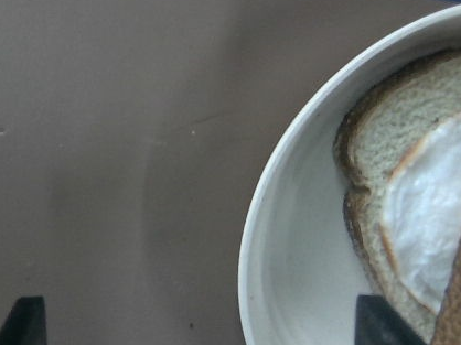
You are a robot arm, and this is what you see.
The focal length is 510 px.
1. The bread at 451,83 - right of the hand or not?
yes
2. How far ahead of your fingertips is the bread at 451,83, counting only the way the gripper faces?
7 mm
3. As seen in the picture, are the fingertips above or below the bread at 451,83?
below
